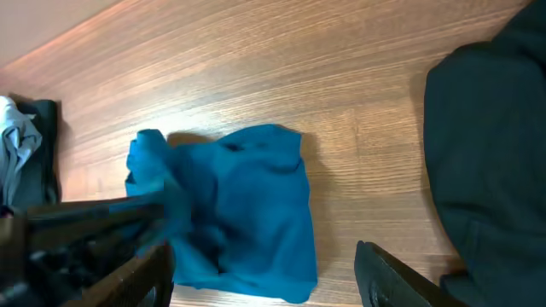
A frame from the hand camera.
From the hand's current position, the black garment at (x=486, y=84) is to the right.
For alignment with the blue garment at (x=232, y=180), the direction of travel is left.
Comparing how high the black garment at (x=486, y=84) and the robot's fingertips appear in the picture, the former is higher.
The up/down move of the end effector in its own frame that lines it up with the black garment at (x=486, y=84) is 1 in up.
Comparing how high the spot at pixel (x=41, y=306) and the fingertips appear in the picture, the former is lower.
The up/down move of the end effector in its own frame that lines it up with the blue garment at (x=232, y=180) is 4 in down.
